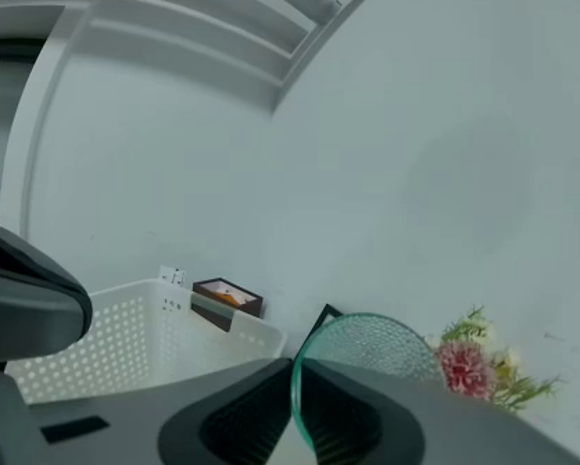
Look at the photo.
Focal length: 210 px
please estimate depth for the spot at pixel 147,268
(Unit: centimetres) Answer: About 72.7 centimeters
Tell me the distance between the cup near 378,347 and the spot at pixel 344,86. (Unit: centimetres) Answer: About 62.5 centimeters
Judge whether the spot at pixel 344,86 lies more than 91 centimeters away from the camera. (yes/no) Answer: No
How much distance separates the camera from the cup near 378,347? (Unit: centimetres) Answer: About 10.7 centimeters
